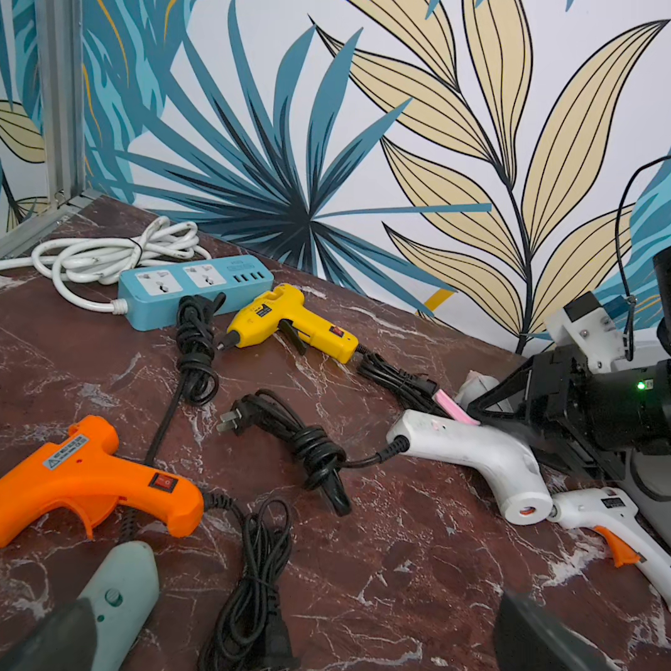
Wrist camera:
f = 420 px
fingers closest to the orange glue gun at 75,475 or the blue power strip at 154,289 - The orange glue gun
gap fingertips the yellow glue gun at 276,312 - 356 mm
